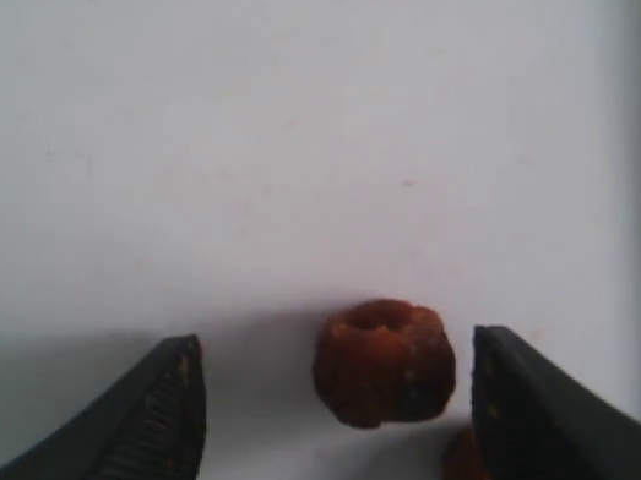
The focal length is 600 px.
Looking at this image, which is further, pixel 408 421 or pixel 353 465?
pixel 353 465

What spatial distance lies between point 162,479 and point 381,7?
0.090 metres

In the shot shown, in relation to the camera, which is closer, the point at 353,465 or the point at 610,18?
the point at 610,18

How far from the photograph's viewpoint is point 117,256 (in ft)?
0.408

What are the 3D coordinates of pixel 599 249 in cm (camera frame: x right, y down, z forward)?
(5.9, 0.2, 12.7)

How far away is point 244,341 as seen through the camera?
0.432 feet

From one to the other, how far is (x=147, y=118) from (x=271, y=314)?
0.156 ft

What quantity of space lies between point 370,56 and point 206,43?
1.23 inches

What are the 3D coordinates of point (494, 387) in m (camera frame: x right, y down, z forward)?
(0.030, 0.026, 0.106)

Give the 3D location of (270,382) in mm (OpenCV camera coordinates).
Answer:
(-11, 31, 135)

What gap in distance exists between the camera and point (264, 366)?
0.134 meters

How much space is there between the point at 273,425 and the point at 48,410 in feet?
0.161

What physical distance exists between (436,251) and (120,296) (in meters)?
0.067

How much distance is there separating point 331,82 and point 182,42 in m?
0.029

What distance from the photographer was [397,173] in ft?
0.399

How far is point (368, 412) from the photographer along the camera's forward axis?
11.3cm

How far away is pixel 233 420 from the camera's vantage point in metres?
0.138

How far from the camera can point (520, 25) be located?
0.373 feet

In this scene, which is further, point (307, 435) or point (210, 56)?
point (307, 435)

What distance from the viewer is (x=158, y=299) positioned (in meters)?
0.128

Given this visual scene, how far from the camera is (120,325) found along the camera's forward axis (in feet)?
0.424
